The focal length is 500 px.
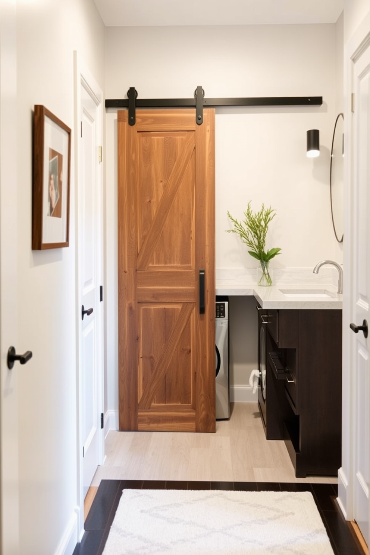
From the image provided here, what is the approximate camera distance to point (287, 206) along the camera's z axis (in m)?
3.65

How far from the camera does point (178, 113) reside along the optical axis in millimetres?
3383

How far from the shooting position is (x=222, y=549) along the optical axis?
6.97 ft

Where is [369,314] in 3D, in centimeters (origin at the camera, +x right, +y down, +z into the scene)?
(74, 15, 201)

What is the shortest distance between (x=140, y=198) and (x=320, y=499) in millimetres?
2122

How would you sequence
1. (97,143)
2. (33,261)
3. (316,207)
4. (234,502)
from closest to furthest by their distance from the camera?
1. (33,261)
2. (234,502)
3. (97,143)
4. (316,207)

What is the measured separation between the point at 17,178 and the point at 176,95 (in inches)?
90.2

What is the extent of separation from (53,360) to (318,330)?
4.96ft

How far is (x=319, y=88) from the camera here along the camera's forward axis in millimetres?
3562

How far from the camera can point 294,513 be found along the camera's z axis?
2.40m

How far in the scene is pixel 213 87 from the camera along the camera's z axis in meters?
3.57

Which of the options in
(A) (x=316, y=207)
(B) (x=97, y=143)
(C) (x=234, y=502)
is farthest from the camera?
(A) (x=316, y=207)

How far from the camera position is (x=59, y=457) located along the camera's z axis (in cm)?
202

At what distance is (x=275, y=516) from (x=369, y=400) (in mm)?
800

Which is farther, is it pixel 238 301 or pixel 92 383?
pixel 238 301

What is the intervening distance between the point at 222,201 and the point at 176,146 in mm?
556

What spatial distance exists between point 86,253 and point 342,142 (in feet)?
6.06

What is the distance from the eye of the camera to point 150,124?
3389 millimetres

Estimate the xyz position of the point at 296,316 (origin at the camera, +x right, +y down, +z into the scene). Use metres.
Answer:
(0.62, 0.22, 2.79)

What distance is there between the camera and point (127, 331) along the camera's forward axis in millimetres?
3471

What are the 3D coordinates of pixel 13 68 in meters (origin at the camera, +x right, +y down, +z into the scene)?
(-0.47, -0.58, 1.38)

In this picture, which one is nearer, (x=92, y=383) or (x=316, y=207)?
(x=92, y=383)
